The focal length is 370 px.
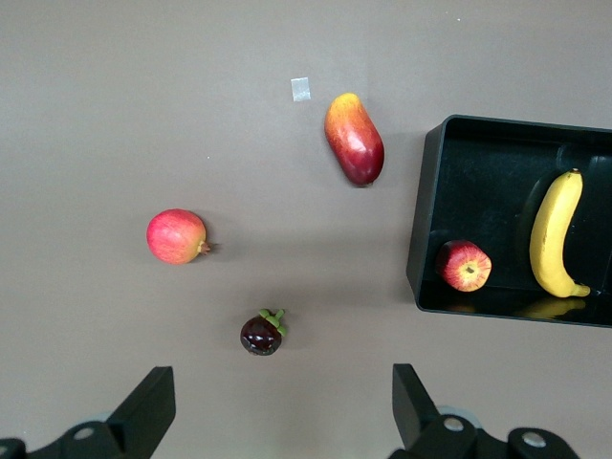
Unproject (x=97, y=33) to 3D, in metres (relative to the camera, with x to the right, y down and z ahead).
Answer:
(-0.287, -0.271, 0.498)

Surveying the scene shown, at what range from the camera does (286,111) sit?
1.684 ft

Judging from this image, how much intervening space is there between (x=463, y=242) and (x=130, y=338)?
0.533 metres

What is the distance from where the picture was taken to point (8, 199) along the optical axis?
0.549 meters

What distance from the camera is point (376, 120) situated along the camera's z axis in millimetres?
515

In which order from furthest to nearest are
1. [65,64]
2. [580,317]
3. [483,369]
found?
[483,369], [65,64], [580,317]

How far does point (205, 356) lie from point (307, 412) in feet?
0.637

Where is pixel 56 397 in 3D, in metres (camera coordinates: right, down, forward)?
(-0.426, 0.277, 0.621)

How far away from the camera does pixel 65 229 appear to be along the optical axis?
0.557 meters

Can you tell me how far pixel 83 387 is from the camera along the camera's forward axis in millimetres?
616

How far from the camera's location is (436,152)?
0.438 meters

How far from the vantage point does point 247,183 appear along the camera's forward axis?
1.754 feet

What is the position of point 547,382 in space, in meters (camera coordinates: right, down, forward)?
(0.385, 0.241, 0.593)

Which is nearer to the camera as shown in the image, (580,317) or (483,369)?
(580,317)

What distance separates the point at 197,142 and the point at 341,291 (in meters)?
0.303

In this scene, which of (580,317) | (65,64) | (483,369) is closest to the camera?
(580,317)

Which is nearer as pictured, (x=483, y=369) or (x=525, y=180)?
(x=525, y=180)

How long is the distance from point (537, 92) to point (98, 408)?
840 millimetres

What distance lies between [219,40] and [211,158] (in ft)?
0.515

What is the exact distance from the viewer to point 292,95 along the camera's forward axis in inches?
20.04

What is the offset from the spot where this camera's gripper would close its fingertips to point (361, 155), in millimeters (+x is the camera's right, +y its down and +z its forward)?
(77, -162, 306)

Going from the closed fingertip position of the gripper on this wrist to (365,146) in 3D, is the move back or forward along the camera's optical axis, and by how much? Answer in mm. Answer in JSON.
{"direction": "forward", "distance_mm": 303}

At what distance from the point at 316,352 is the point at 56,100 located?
0.531m

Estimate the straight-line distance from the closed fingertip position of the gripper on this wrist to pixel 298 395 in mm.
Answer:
489

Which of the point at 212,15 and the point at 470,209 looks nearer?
the point at 212,15

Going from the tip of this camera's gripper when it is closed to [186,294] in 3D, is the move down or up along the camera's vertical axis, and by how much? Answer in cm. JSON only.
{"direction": "down", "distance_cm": 3.1}

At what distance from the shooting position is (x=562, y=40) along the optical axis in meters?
0.488
